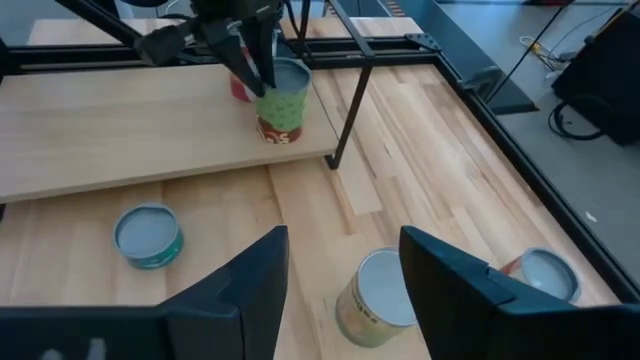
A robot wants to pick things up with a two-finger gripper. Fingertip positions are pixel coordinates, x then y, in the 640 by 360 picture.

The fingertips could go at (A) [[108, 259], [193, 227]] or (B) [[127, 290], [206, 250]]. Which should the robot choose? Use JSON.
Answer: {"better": "A", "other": "slips"}

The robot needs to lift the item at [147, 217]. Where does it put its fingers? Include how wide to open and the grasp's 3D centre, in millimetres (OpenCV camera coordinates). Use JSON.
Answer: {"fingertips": [[112, 261], [188, 222]], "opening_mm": 84, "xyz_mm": [-181, 64, 356]}

